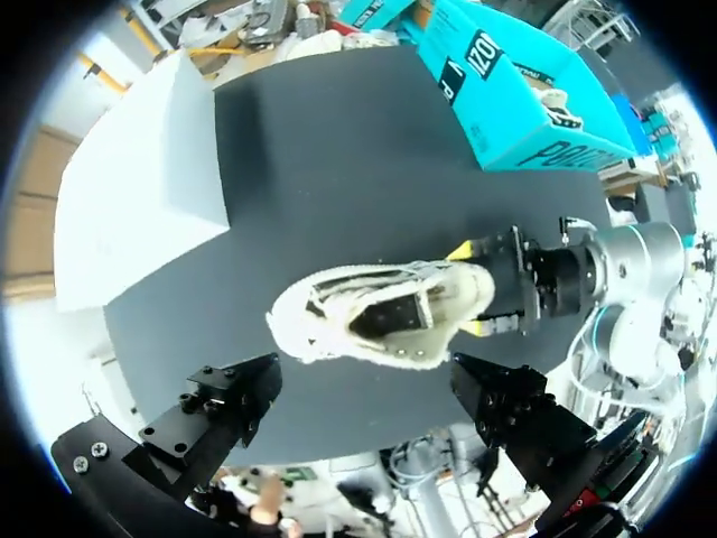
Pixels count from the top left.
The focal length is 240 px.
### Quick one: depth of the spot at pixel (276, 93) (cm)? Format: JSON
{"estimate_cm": 28.1}

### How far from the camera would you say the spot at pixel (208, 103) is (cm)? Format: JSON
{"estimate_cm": 24.5}

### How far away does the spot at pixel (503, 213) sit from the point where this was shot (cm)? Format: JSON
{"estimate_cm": 30.9}

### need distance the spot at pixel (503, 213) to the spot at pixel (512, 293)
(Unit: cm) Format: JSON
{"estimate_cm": 12.2}

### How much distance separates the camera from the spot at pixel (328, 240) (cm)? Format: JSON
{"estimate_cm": 29.2}

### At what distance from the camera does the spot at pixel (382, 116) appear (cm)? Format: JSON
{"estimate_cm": 29.4}

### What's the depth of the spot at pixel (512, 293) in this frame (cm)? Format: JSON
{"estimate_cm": 31.1}

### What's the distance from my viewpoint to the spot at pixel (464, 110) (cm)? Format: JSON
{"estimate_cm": 27.3}

